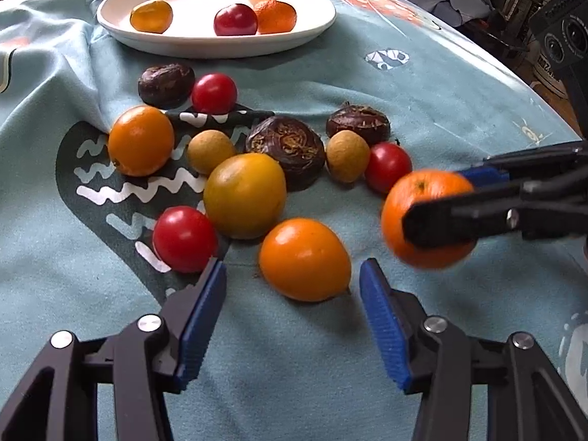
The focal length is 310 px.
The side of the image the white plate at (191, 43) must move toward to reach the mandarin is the right.
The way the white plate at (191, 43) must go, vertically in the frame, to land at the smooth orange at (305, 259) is down.
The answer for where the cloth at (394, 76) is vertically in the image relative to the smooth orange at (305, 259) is up.
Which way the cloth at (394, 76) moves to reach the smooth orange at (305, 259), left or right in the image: left.
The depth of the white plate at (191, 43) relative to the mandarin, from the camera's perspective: farther.
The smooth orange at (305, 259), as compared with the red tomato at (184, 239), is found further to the right in the image.
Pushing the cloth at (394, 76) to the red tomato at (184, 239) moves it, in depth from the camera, closer
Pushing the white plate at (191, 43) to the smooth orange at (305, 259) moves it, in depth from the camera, closer
